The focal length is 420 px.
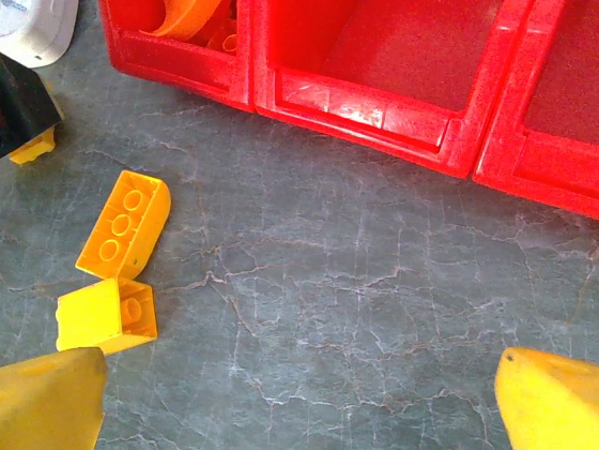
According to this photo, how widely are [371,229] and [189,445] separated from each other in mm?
144

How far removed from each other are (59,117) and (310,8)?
18.4 cm

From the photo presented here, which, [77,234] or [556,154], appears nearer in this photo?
[556,154]

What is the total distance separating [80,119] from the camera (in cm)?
31.5

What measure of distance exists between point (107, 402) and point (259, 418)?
0.091 meters

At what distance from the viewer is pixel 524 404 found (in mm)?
84

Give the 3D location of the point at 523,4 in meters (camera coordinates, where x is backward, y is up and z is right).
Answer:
(-0.150, 0.081, 0.083)

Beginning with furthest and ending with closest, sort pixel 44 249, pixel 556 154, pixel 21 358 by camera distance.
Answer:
pixel 44 249, pixel 21 358, pixel 556 154

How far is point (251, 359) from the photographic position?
0.220m

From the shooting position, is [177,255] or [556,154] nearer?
[556,154]

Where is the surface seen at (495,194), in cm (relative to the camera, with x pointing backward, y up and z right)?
(-21.0, 1.5, 9.9)

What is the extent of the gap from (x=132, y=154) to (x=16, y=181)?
102 mm

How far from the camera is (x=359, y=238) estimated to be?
0.223 meters

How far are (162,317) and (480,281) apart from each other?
0.173m

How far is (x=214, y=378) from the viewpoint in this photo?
0.222 meters

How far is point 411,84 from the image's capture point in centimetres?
24.1

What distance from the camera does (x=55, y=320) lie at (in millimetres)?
263

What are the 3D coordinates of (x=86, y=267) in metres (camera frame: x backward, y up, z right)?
(-0.242, -0.024, -0.123)

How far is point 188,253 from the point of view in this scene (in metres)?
0.250

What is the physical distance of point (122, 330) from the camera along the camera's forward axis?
0.695ft

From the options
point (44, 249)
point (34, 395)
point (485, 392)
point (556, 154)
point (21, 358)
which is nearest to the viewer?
point (34, 395)

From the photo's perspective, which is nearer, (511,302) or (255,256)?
(511,302)

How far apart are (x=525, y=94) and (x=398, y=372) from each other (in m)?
0.132
